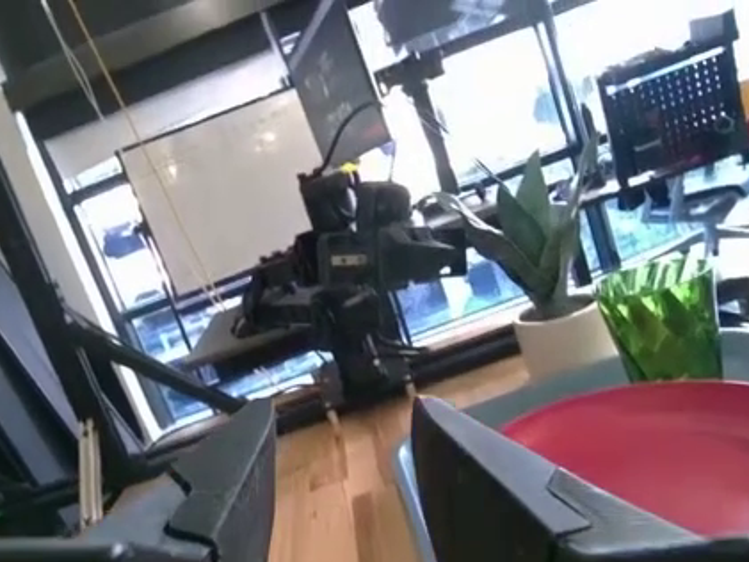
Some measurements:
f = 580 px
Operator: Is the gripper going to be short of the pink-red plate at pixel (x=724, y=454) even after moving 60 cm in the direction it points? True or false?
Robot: False.
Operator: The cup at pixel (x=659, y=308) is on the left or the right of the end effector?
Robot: right
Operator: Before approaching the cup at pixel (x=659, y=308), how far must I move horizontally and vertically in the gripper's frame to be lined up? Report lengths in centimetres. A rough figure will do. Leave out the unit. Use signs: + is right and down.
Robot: (28, 9)
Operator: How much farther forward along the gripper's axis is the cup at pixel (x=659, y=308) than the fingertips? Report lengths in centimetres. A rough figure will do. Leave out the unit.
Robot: 34
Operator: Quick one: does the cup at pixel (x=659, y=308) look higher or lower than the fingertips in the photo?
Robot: Higher.
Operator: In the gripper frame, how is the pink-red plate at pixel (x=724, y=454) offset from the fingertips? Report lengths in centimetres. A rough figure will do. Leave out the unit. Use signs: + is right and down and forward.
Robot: (29, 17, 25)
